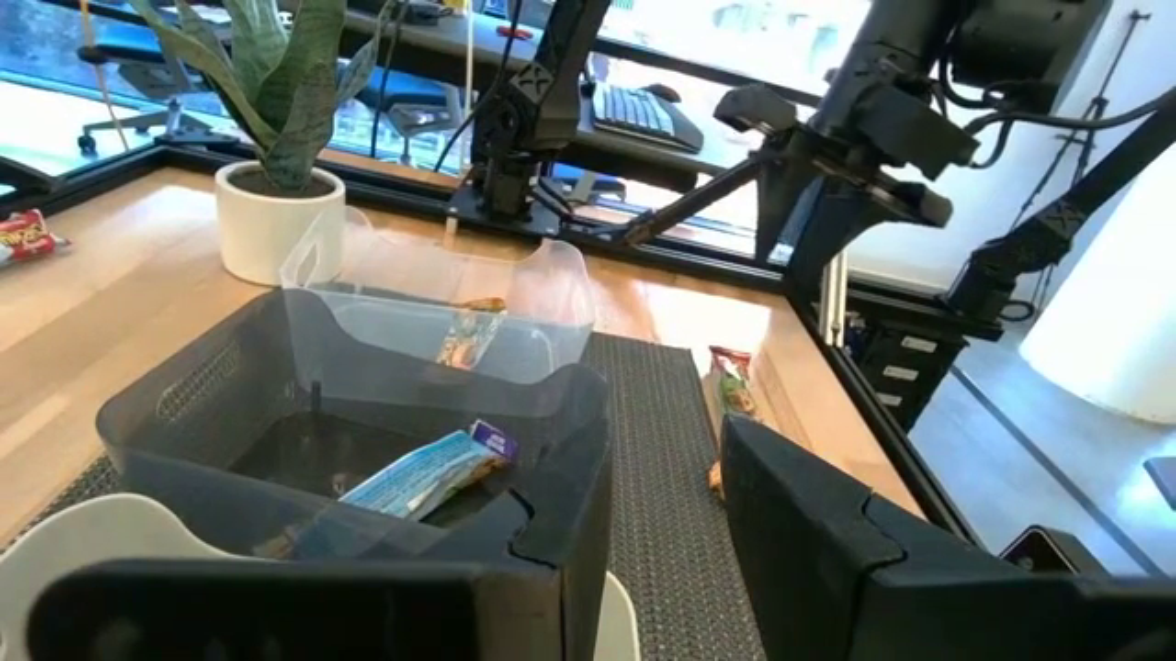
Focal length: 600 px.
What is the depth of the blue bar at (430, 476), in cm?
32.5
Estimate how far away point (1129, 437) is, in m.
2.546
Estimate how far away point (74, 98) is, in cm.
270.4
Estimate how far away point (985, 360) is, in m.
2.953
